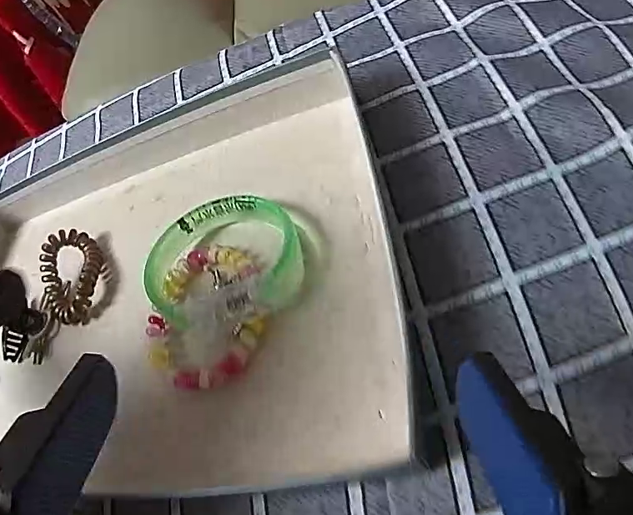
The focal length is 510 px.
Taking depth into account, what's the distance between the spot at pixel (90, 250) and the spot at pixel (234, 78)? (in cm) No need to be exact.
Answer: 16
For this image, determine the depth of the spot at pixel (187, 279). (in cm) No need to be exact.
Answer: 25
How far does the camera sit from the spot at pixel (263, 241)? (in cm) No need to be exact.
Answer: 25
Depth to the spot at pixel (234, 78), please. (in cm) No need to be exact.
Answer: 34
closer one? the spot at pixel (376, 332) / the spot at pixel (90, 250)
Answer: spot at pixel (376, 332)
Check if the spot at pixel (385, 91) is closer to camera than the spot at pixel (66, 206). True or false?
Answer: True.
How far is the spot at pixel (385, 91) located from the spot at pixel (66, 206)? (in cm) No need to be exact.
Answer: 23
